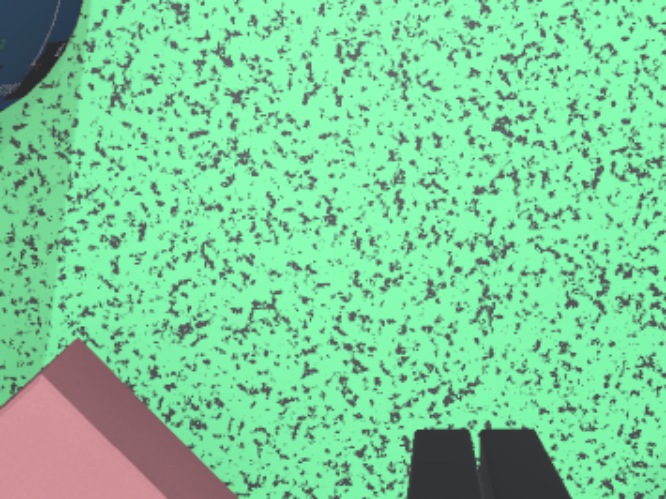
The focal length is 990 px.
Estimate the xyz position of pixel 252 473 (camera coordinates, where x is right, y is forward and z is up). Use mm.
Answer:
(-17, 213, -48)

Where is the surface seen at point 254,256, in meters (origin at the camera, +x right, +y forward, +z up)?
(-0.016, 0.203, -0.001)

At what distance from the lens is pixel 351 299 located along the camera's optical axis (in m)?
0.20

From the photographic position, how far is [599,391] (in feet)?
0.67

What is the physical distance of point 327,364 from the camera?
0.680 feet

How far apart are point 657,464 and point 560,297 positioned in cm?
4.3

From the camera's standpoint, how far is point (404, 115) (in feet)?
0.64

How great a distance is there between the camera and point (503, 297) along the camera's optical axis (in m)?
0.20

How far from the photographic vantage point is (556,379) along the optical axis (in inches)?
8.08

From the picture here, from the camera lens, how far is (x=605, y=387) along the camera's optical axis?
0.20 m

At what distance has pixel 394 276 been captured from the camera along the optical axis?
0.20 m

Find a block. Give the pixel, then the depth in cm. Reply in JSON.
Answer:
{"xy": [83, 483], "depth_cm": 18.9}
